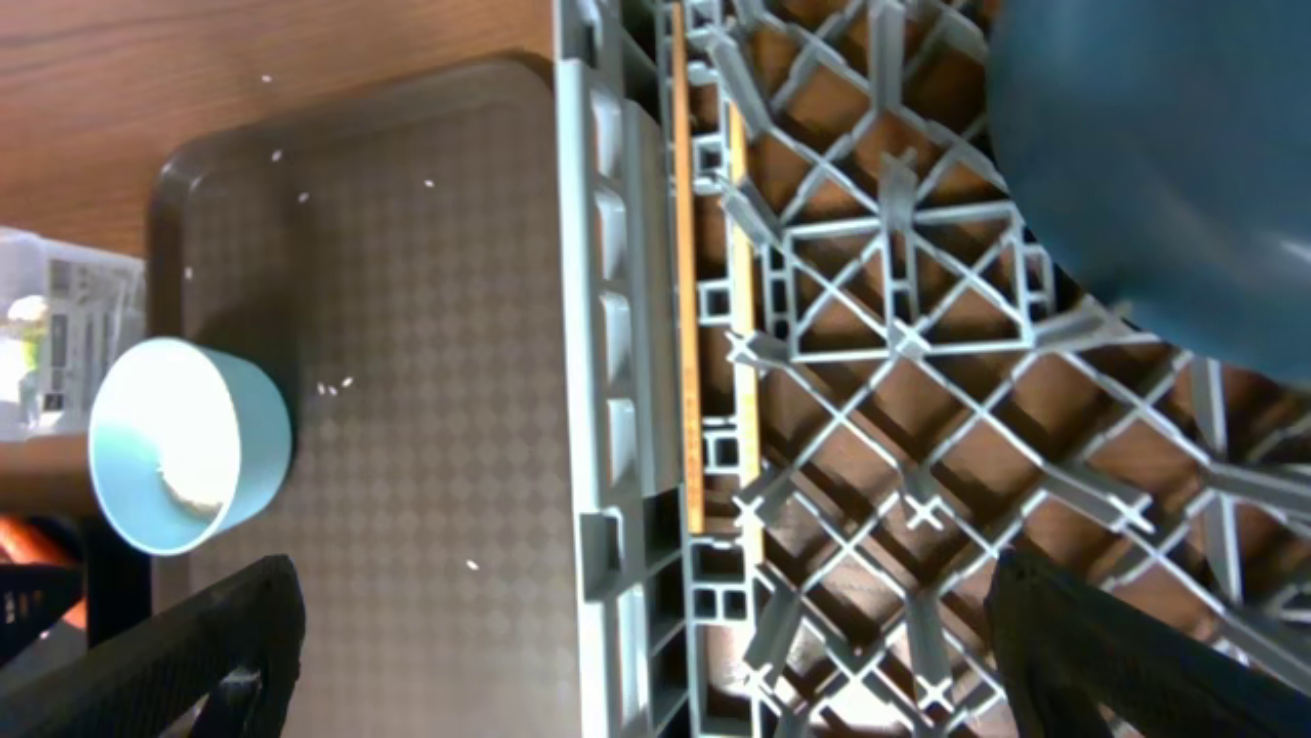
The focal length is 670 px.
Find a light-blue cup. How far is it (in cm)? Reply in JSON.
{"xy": [189, 400], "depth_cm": 40.1}
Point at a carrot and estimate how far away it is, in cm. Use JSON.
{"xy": [33, 542], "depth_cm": 45.2}
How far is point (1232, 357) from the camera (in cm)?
19.9
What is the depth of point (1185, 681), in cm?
6.2
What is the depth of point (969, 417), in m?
0.258
